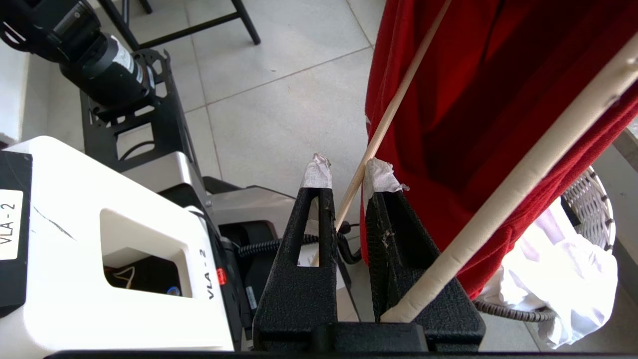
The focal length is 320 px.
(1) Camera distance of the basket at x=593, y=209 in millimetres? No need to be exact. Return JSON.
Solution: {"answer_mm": 504}
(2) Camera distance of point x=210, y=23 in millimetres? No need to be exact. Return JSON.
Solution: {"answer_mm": 1125}
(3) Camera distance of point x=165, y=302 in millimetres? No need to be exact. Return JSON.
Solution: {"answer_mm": 275}
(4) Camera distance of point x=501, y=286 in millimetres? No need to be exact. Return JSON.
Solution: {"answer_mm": 425}
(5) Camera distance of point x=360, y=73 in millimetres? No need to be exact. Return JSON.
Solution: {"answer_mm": 1091}
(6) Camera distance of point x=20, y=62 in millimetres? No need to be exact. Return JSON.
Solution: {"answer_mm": 1246}
